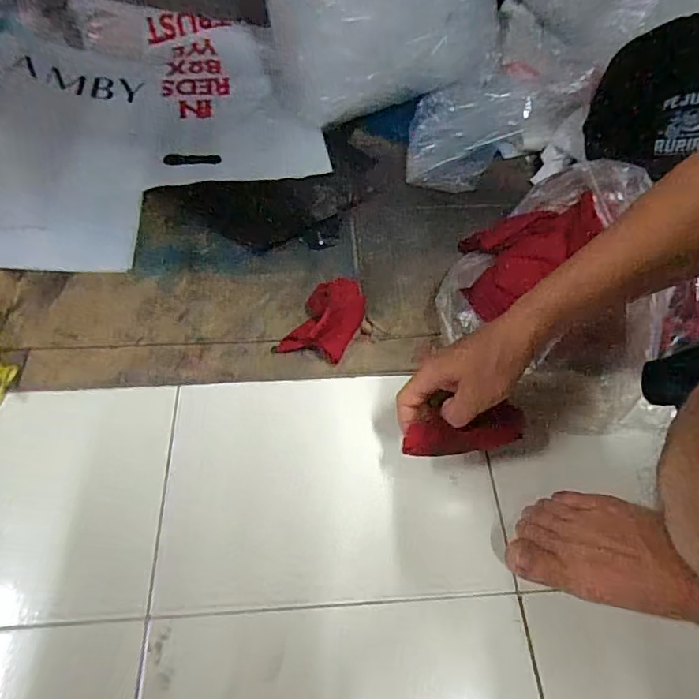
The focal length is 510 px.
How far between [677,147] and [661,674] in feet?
1.706

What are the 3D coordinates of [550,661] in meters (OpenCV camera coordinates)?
(0.157, 0.243, 0.394)

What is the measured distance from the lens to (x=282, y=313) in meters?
0.568

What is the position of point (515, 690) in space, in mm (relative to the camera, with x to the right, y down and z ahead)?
(126, 258, 382)

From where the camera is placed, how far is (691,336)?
1.723 feet

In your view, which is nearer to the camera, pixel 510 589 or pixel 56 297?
pixel 510 589

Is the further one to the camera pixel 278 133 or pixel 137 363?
pixel 278 133

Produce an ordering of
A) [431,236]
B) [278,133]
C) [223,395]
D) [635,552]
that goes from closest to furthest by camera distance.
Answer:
1. [635,552]
2. [223,395]
3. [431,236]
4. [278,133]

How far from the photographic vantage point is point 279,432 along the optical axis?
0.510m

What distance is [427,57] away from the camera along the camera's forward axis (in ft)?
2.240

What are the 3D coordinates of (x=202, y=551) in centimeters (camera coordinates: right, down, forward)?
(-12.9, 17.7, 44.4)

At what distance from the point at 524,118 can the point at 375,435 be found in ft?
1.526

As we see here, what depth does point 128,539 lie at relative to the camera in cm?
45.2

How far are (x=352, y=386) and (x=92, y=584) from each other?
0.950 ft

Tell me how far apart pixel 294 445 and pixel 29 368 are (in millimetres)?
288

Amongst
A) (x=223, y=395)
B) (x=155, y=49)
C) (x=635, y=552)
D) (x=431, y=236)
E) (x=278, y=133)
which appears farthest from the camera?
(x=155, y=49)

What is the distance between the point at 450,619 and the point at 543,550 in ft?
0.309

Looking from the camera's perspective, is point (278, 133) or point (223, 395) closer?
point (223, 395)

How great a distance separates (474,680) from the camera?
386 millimetres

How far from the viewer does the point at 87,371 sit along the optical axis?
1.724 feet

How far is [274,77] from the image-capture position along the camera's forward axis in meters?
0.808

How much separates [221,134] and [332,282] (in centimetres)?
31.8

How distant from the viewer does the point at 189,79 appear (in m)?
0.784
